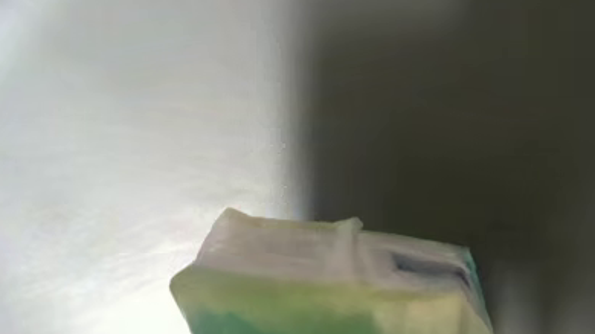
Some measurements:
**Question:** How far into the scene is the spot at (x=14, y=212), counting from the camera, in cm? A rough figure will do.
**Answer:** roughly 14cm

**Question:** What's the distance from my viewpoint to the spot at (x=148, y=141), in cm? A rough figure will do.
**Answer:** roughly 13cm

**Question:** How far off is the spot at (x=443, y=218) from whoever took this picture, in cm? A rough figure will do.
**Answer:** roughly 12cm

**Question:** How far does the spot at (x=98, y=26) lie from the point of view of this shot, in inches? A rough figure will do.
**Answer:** roughly 5in

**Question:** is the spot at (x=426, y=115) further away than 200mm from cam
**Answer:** nope

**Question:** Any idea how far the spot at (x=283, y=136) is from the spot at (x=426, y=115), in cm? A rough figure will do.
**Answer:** roughly 4cm

